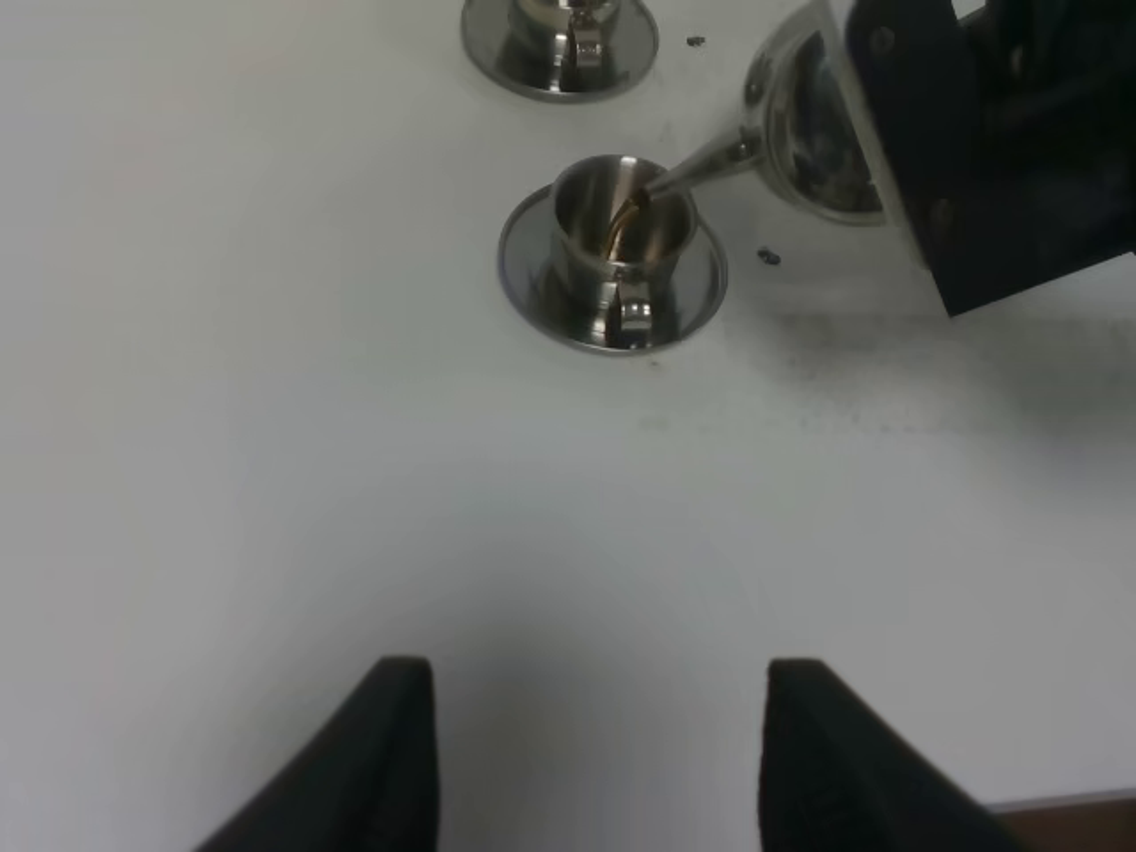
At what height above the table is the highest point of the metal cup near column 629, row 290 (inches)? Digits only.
1.6

